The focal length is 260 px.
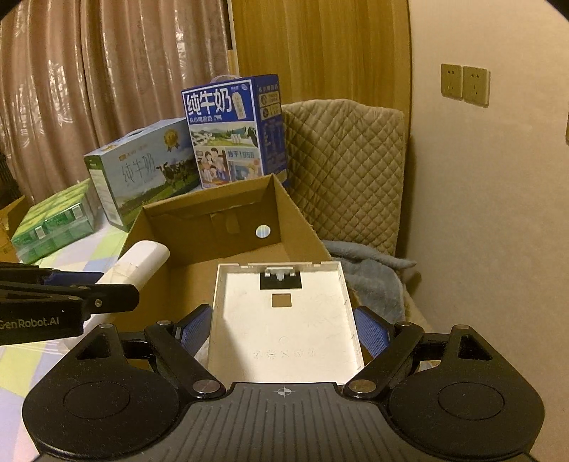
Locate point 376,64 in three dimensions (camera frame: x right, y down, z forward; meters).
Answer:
(0.259, -0.510, 0.585)

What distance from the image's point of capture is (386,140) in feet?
2.148

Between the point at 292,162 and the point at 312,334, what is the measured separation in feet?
1.920

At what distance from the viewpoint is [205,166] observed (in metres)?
0.638

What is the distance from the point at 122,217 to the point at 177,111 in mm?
1031

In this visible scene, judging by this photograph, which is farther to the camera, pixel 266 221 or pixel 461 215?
pixel 461 215

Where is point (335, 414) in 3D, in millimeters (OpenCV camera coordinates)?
(11, 36, 48)

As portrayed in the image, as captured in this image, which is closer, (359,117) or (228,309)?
(228,309)

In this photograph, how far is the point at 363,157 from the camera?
2.221ft

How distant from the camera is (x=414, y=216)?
0.813 meters

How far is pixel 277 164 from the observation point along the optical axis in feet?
1.919

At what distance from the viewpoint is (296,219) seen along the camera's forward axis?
31.1 centimetres

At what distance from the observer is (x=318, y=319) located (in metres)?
0.142

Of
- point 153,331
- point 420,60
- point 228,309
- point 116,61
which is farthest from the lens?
point 116,61

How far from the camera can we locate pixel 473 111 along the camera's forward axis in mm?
438

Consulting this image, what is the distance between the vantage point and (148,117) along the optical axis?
1269 mm

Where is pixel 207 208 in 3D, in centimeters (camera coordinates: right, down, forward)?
(-11.5, -5.7, 39.1)

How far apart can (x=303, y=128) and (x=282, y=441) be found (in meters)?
0.676

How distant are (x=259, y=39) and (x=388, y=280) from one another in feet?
2.367

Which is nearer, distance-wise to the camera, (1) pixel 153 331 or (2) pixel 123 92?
(1) pixel 153 331

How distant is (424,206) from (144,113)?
4.911 feet

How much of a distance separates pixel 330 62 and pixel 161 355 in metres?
0.738

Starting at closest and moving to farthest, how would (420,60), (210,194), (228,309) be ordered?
(228,309)
(210,194)
(420,60)
